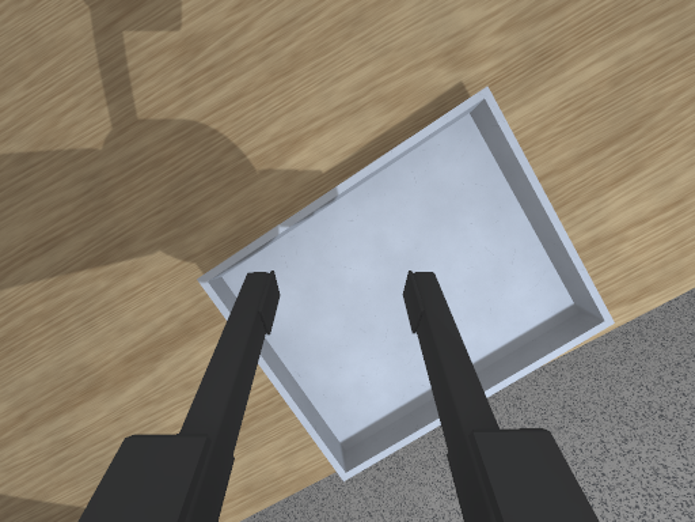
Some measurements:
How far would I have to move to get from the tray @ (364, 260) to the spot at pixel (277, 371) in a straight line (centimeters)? About 14.2 centimeters
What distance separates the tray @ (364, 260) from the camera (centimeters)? About 25.0 centimeters
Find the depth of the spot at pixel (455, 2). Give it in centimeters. About 22.7 centimeters
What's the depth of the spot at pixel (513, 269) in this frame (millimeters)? About 252 millimeters
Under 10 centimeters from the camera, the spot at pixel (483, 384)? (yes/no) No
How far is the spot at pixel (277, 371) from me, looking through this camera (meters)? About 0.243 meters
